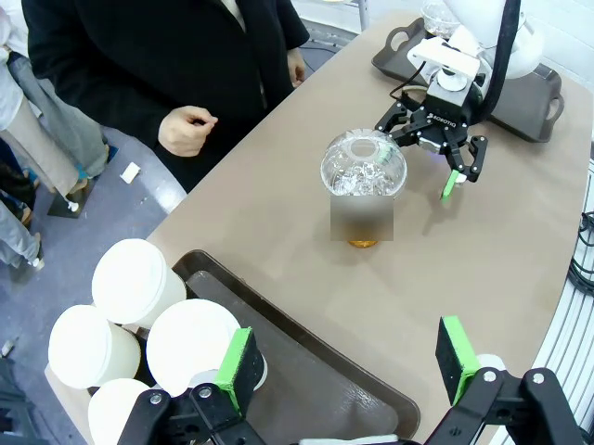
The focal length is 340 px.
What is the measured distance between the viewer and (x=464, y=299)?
404 mm

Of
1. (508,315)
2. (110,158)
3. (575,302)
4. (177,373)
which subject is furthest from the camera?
(110,158)

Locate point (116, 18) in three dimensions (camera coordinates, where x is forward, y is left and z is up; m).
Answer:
(0.392, 0.277, 0.322)

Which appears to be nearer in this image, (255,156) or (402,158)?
(402,158)

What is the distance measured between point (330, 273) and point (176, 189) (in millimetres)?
1482

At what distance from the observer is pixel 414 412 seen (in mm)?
326

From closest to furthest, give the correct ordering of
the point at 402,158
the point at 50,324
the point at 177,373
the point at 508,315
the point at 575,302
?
the point at 177,373, the point at 402,158, the point at 508,315, the point at 575,302, the point at 50,324

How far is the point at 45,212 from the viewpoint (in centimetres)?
187.0

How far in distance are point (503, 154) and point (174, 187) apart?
1.62 m

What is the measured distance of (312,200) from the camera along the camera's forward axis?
1.682 feet

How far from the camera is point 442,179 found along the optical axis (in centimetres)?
49.5

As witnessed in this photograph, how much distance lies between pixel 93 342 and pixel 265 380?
0.23m

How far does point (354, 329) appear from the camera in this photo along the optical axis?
41.4cm

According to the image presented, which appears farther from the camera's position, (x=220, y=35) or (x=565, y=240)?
(x=220, y=35)

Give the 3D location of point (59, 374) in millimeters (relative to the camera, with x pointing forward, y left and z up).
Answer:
(334, 311, -193)

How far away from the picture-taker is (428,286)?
422mm

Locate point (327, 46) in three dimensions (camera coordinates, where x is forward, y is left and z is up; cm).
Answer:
(231.7, -23.3, 138.5)

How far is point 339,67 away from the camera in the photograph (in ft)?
2.16

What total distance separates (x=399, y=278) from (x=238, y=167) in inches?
12.66

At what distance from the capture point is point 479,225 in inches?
17.67

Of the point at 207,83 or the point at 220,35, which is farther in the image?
the point at 207,83

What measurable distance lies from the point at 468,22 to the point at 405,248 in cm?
32.6

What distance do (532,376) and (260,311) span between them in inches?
15.23
